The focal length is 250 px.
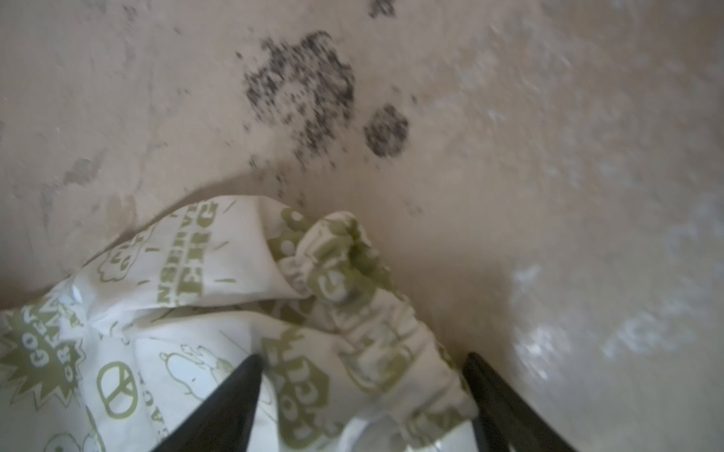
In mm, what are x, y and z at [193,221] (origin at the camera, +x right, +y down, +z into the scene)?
(-72, -2, 110)

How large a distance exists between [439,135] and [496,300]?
0.188ft

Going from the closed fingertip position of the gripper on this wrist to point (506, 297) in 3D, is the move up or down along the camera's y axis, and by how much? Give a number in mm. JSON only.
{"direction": "up", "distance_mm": 28}

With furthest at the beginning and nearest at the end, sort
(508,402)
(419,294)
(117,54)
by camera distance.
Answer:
(117,54) → (419,294) → (508,402)

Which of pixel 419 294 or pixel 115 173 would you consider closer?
pixel 419 294

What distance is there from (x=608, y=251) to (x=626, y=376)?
3.7 centimetres

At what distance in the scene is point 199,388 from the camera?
0.351 feet

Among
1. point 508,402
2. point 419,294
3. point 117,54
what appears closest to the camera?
point 508,402

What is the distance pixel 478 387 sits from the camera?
3.21 inches

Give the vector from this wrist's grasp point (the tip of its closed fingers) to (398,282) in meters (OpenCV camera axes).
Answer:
(0.014, -0.030, 0.001)

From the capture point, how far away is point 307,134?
10.5 centimetres

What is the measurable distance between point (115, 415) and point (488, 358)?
0.612 ft

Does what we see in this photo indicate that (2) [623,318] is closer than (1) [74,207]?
Yes

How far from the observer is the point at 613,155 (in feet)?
0.252

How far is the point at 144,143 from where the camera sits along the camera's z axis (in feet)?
0.432

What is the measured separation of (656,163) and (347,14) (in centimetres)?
11.2

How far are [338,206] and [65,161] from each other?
175 mm

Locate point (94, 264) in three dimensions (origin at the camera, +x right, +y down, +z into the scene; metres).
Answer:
(-0.139, 0.019, 0.132)

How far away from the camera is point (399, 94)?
9.4 cm

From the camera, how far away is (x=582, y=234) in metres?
0.080

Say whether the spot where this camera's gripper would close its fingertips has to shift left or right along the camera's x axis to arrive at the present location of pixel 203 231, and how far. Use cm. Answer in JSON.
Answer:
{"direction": "left", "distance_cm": 6.6}

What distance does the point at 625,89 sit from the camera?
0.246ft

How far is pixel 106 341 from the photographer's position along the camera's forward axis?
0.426 ft

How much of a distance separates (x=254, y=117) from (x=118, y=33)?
98 mm

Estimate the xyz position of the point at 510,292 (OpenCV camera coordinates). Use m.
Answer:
(0.051, 0.021, 0.086)

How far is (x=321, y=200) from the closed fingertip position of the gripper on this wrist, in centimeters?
6.3

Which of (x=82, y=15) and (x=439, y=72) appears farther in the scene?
(x=82, y=15)
